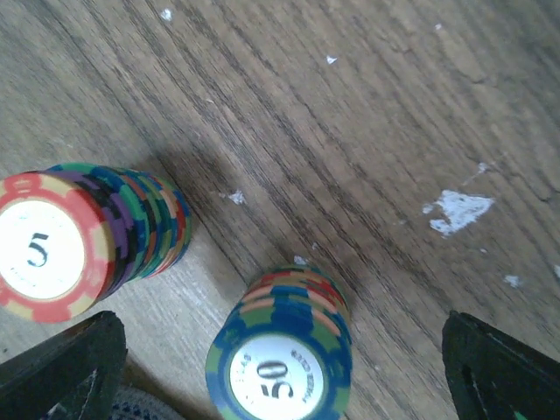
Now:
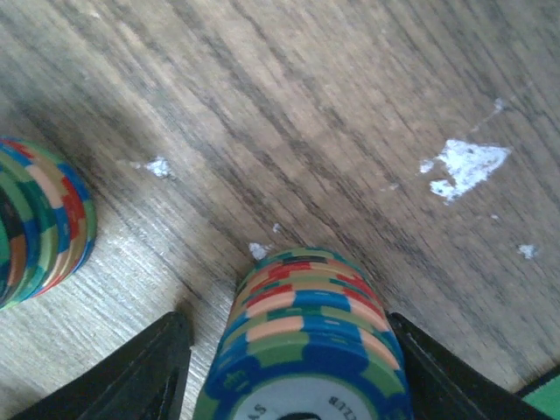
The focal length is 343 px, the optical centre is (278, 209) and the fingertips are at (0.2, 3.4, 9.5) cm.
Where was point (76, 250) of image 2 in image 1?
[178, 249]
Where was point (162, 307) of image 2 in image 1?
[227, 299]
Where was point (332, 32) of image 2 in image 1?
[360, 115]
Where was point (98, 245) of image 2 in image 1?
[189, 248]
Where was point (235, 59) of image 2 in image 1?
[295, 129]
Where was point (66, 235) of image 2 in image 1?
[175, 237]
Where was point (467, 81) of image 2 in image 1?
[457, 150]
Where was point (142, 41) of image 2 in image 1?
[236, 117]
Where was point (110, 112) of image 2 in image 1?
[210, 159]
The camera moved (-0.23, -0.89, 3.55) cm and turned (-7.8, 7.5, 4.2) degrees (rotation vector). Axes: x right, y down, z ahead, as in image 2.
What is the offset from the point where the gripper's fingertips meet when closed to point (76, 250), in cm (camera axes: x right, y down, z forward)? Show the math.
Same point in image 1: (178, 249)
Lens distortion: small
With the camera's turn undone = (178, 249) rotated by (7.8, -7.5, -4.2) degrees = (130, 212)
Disparity in x = 130 - 76 = 54 px
Pixels from centre = 130 - 278 = -148 px
Depth = (focal length · move right - pixels from centre · move ahead) / disparity = (343 · (-0.23) - (-148) · 3.55) / 54 = (-78.89 - (-525.4)) / 54 = 446.51 / 54 = 8.3 cm
Right of the camera = (x - centre x) · depth / focal length = (76 - 278) · 8.3 / 343 = -4.9 cm
Down from the camera = (y - centre y) · depth / focal length = (250 - 209) · 8.3 / 343 = 1.0 cm
From the fingertips = (right, down, depth) - fingertips = (-4.9, 1.0, 8.3) - (0.2, 3.4, 9.5) = (-5.1, -2.4, -1.2) cm
Between the fingers? no
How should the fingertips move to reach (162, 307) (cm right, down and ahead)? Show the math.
Same point in image 1: (227, 299)
Lens distortion: small
With the camera's turn undone = (227, 299) rotated by (7.8, -7.5, -4.2) degrees = (187, 257)
Disparity in y = 257 - 307 = -50 px
Pixels from centre = 257 - 209 = 48 px
Depth = (focal length · move down - pixels from centre · move ahead) / disparity = (343 · (-0.89) - 48 · 3.55) / (-50) = (-305.27 - 170.4) / (-50) = -475.67 / (-50) = 9.5 cm
Right of the camera = (x - centre x) · depth / focal length = (162 - 278) · 9.5 / 343 = -3.2 cm
Down from the camera = (y - centre y) · depth / focal length = (307 - 209) · 9.5 / 343 = 2.7 cm
From the fingertips = (right, down, depth) - fingertips = (-3.2, 2.7, 9.5) - (0.2, 3.4, 9.5) = (-3.4, -0.7, 0.0) cm
Between the fingers? maybe
